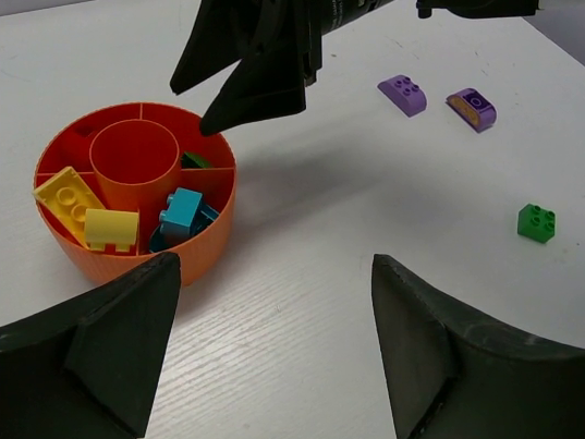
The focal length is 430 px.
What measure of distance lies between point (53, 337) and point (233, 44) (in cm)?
30.3

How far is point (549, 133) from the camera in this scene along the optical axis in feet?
1.898

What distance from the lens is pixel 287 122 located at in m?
0.510

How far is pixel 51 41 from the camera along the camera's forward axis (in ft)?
1.694

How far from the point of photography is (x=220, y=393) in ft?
1.125

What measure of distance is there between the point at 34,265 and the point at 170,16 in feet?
1.256

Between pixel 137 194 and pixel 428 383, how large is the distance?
25.9 cm

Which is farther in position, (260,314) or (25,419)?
(260,314)

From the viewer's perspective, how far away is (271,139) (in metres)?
0.490

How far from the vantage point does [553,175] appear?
1.759 feet

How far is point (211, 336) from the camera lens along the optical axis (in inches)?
14.38

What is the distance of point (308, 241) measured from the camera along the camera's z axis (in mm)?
429

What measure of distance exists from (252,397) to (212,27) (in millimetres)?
288

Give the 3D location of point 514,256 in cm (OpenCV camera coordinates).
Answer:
(24.0, 4.0, 46.1)

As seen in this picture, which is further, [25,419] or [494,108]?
[494,108]

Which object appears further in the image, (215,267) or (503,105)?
(503,105)

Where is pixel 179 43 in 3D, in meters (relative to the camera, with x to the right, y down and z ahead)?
(-0.149, -0.231, 0.553)
